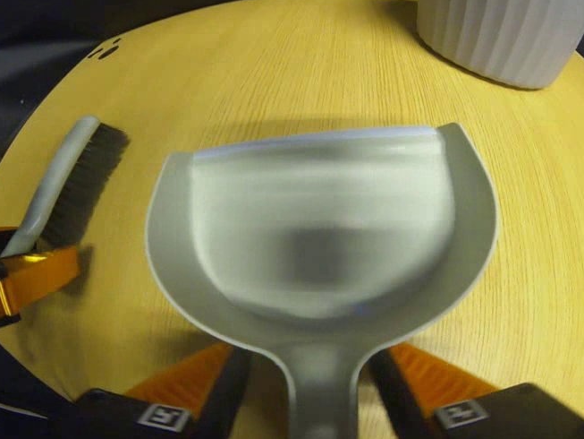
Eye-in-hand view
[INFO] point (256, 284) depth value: 0.16 meters
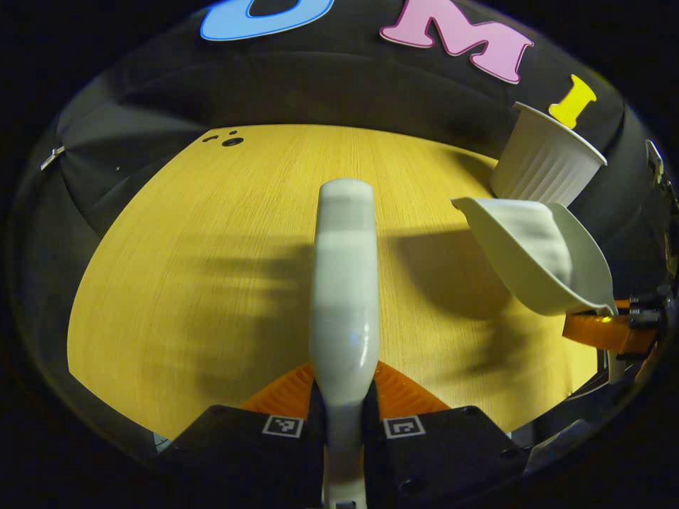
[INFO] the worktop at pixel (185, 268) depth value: 0.22 meters
